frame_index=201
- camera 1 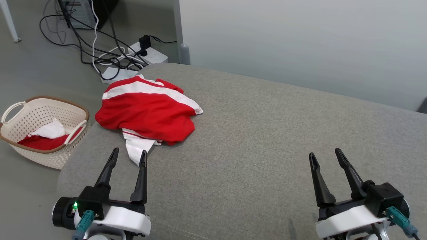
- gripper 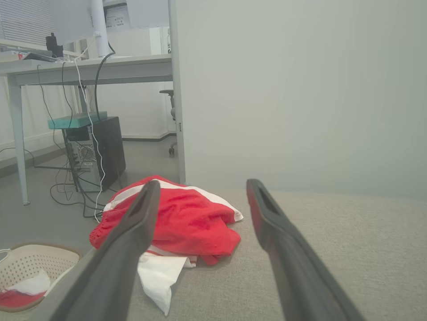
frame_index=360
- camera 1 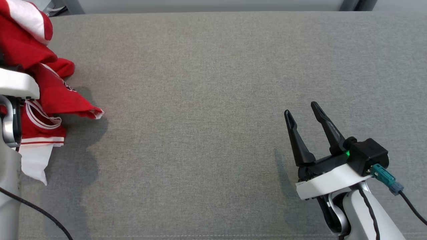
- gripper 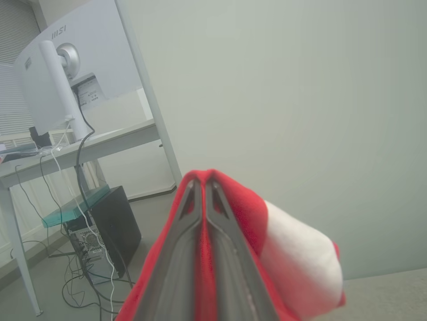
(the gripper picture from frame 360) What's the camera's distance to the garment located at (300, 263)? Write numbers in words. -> nine centimetres
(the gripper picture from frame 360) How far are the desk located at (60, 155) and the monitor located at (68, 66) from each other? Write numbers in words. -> thirty-four centimetres
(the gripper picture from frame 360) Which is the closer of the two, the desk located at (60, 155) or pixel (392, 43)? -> pixel (392, 43)
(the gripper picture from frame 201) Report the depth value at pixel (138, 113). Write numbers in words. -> two hundred ninety-two centimetres
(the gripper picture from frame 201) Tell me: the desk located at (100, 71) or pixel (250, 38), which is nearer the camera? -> pixel (250, 38)
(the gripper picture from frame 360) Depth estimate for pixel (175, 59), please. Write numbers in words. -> fifty-nine centimetres
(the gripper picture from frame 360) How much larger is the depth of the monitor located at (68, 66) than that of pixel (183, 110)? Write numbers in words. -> nineteen centimetres
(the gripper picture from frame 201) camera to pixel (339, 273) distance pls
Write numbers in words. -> twenty-nine centimetres
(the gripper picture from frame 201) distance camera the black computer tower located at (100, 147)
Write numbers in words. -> one hundred thirty-eight centimetres
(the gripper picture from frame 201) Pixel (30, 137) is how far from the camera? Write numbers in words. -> two hundred fourteen centimetres
